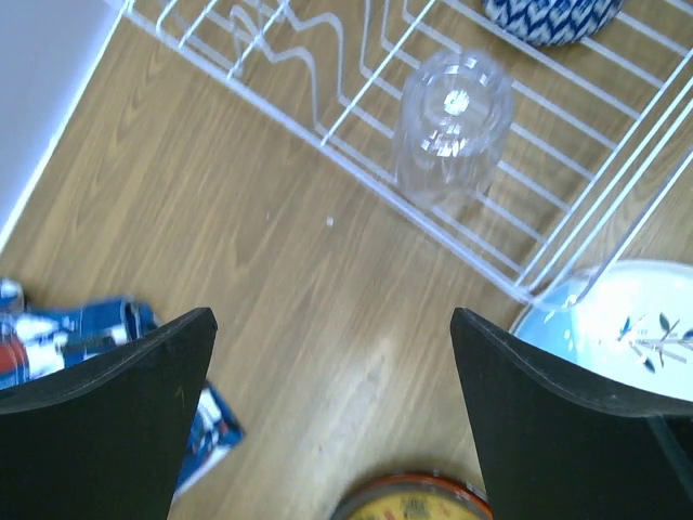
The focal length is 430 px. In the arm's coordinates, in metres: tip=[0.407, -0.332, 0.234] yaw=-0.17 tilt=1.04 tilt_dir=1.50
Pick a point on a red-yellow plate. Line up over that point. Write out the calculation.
Red-yellow plate: pixel (407, 495)
Spot straight below the gripper: (383, 326)
Error right in the picture ~ 0.018 m
Error up in the picture ~ -0.124 m
Picture right, in the arm's axes = (cos(yaw), sin(yaw)) = (cos(-0.17), sin(-0.17)) = (0.986, -0.169)
Picture up, in the arm's axes = (-sin(yaw), cos(yaw)) = (0.169, 0.986)
Move = error right * picture right + error up * picture up = 0.018 * (0.986, -0.169) + (-0.124) * (0.169, 0.986) = (-0.003, -0.125) m
New position = tip + move = (0.407, -0.332) + (-0.003, -0.125) = (0.404, -0.457) m
Length of the move = sqrt((-0.003)**2 + (-0.125)**2) = 0.125 m
Lined up before moving (within 0.02 m)? 0.125 >= 0.02, so no
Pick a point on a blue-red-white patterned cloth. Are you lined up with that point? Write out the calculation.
Blue-red-white patterned cloth: pixel (41, 341)
Spot straight below the gripper: (383, 326)
Error right in the picture ~ -0.285 m
Error up in the picture ~ -0.013 m
Picture right, in the arm's axes = (cos(yaw), sin(yaw)) = (cos(-0.17), sin(-0.17)) = (0.986, -0.169)
Picture up, in the arm's axes = (-sin(yaw), cos(yaw)) = (0.169, 0.986)
Move = error right * picture right + error up * picture up = -0.285 * (0.986, -0.169) + (-0.013) * (0.169, 0.986) = (-0.283, 0.035) m
New position = tip + move = (0.407, -0.332) + (-0.283, 0.035) = (0.124, -0.297) m
Length of the move = sqrt((-0.283)**2 + 0.035**2) = 0.285 m
Lined up (within 0.02 m)? 0.285 >= 0.02, so no
